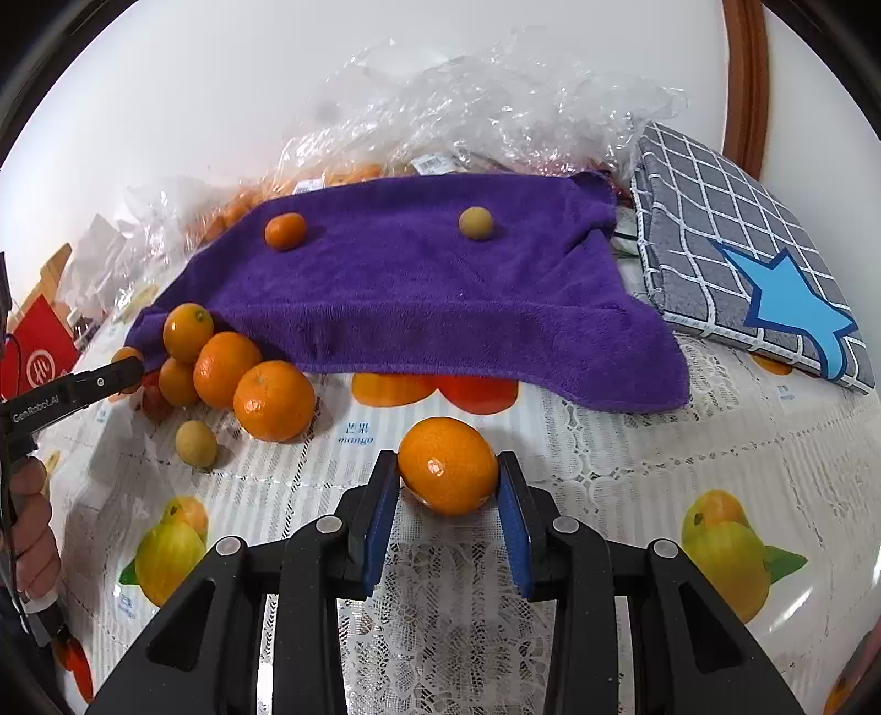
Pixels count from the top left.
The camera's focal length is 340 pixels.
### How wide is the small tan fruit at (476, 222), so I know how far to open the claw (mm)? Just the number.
26

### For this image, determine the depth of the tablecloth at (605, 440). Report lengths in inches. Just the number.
5.2

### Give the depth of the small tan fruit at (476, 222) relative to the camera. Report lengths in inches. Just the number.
9.1

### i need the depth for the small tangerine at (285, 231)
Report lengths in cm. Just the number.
26.2

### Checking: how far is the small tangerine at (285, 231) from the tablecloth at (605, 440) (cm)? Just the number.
29.6

